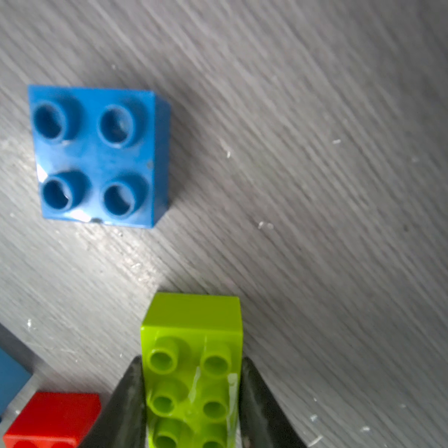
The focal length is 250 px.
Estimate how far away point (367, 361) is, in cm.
9.3
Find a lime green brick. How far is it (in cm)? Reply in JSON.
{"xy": [192, 327], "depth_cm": 7.6}
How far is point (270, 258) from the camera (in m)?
0.09
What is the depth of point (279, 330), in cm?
9.4
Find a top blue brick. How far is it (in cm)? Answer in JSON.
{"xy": [99, 131], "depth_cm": 5.8}
